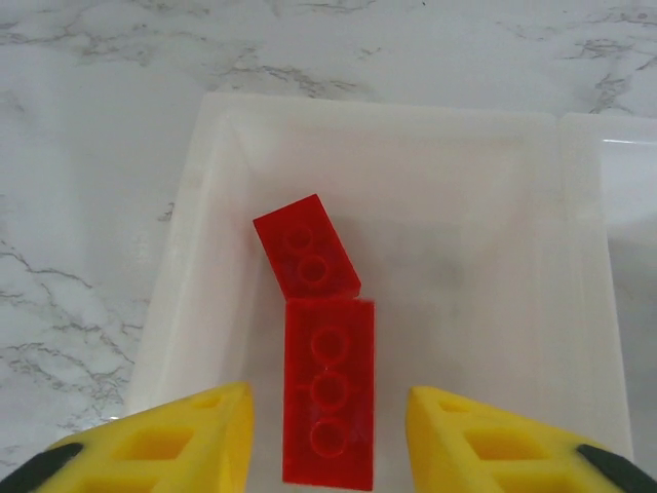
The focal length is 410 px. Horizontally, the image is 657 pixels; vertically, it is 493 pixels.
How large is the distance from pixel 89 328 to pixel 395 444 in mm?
154

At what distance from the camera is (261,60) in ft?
0.80

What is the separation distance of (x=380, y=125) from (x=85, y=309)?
0.547 feet

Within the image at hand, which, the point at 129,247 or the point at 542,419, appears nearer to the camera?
the point at 542,419

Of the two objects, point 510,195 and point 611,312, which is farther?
point 510,195

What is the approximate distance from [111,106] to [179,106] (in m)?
0.04

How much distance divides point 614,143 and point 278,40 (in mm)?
197

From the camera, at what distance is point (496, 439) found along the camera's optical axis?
71mm

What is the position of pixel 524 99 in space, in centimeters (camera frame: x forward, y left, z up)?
(22.7, -11.1, 8.5)

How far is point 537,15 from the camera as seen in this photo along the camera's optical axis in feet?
0.81

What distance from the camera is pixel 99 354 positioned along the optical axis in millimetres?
191

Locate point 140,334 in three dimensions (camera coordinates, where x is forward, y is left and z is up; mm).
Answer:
(193, 90, -41)

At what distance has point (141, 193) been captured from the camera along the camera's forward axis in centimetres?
21.8

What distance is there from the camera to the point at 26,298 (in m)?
0.20

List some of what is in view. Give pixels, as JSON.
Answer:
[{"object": "red lego", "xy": [329, 359]}]

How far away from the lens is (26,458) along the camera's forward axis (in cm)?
17.7

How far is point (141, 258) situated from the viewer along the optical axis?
0.674 ft

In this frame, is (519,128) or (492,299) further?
(492,299)
